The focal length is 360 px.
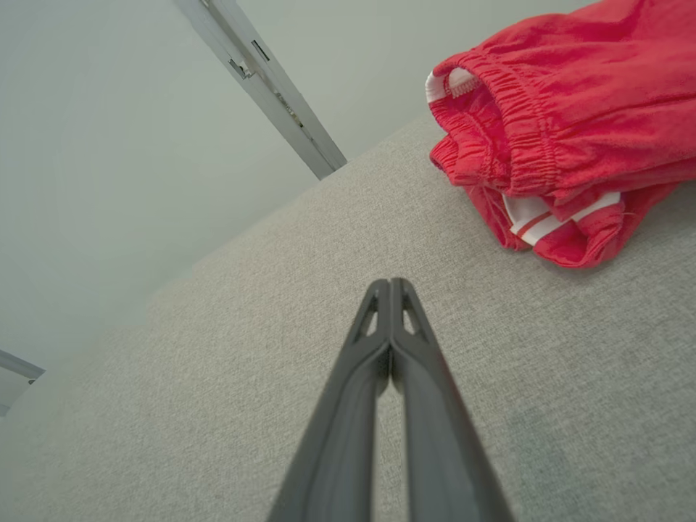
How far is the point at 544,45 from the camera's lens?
0.601 feet

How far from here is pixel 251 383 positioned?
9.57 inches

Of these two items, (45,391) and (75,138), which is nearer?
(45,391)

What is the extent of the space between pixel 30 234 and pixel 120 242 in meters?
0.167

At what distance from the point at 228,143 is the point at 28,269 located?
0.534 metres

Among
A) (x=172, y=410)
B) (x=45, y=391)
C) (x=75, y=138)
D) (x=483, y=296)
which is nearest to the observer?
(x=483, y=296)

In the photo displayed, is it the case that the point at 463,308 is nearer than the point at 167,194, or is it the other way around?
the point at 463,308

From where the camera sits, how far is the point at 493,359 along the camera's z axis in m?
0.163

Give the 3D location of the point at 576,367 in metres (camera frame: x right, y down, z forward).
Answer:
(0.095, 0.044, 0.141)

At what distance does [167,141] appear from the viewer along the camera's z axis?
2.180ft

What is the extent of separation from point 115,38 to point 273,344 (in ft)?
1.941

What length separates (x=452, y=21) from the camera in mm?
579

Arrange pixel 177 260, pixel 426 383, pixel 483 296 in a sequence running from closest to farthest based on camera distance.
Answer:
1. pixel 426 383
2. pixel 483 296
3. pixel 177 260

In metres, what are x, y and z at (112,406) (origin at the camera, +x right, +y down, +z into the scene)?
(-0.215, 0.133, 0.339)

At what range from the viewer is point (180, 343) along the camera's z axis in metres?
0.335

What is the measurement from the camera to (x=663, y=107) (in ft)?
0.395

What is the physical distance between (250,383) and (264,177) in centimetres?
54.6

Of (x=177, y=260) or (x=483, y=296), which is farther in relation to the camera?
(x=177, y=260)

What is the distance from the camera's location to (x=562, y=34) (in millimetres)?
184

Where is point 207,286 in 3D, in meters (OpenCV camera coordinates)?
(-0.146, 0.027, 0.388)

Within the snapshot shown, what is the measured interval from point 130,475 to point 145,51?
60.0cm

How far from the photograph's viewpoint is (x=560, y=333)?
0.152 m

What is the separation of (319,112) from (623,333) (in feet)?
2.029
